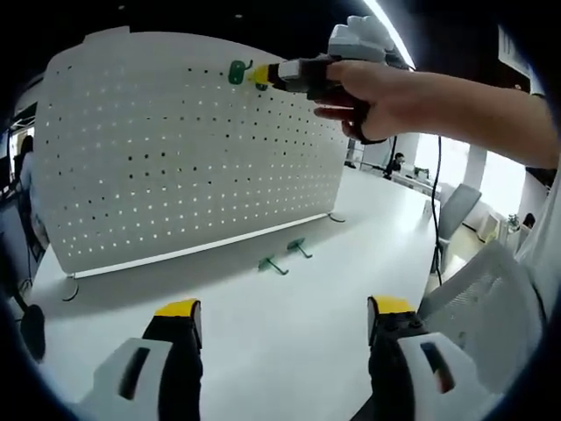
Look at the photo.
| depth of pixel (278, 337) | 19.2 cm |
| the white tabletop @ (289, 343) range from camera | 18.6 cm |
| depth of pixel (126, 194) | 19.7 cm |
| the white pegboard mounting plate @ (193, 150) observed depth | 24.5 cm |
